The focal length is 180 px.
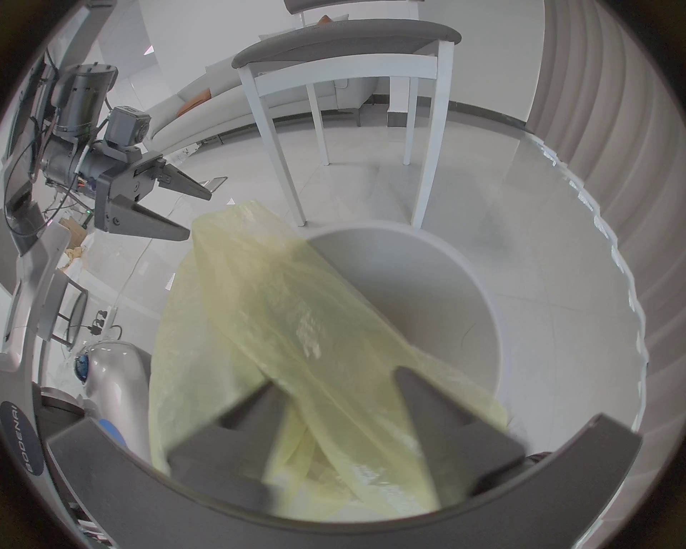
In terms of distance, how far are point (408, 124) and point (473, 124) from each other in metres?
1.06

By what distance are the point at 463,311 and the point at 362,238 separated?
0.12m

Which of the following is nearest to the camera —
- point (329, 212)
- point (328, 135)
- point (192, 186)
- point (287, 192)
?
point (192, 186)

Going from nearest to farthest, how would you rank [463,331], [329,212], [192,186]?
[463,331]
[192,186]
[329,212]

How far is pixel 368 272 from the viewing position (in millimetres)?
222

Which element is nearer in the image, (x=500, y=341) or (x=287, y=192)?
(x=500, y=341)

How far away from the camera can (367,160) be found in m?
0.70

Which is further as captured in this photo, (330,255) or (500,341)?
(330,255)

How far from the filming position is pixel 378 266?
0.21m

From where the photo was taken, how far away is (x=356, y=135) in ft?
2.85

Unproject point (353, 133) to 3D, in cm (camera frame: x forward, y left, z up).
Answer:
(89.7, -6.0, 80.5)

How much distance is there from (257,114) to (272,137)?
0.190 feet

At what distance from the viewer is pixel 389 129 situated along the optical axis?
88.7cm

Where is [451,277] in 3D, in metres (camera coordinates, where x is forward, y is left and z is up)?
(0.158, -0.101, -0.002)

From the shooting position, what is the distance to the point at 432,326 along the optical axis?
200 mm

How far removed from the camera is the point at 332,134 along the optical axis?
0.92 m

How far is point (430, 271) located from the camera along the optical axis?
0.18m

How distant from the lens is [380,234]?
179 mm

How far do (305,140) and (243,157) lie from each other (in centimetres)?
39.9

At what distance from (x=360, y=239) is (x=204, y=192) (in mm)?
203

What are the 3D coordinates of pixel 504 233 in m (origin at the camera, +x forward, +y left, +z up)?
(0.437, -0.481, 0.125)

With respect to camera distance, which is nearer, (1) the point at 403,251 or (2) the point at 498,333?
(2) the point at 498,333

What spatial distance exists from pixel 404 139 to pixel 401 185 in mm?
467
